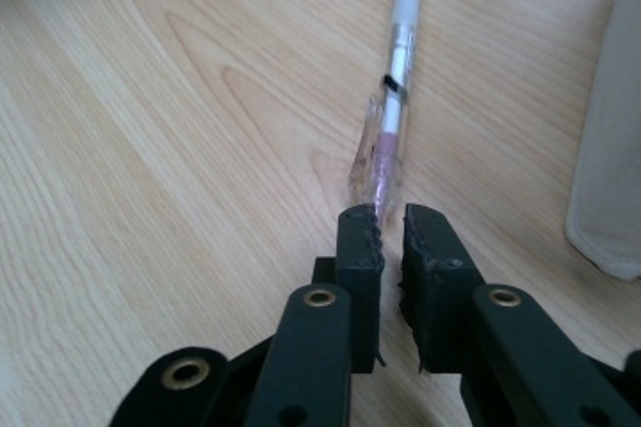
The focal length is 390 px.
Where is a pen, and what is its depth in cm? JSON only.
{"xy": [387, 134], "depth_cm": 13.5}
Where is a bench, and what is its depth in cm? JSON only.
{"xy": [143, 178], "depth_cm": 13.1}
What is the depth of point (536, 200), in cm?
12.6
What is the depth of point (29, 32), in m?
0.17
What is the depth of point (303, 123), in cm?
14.3
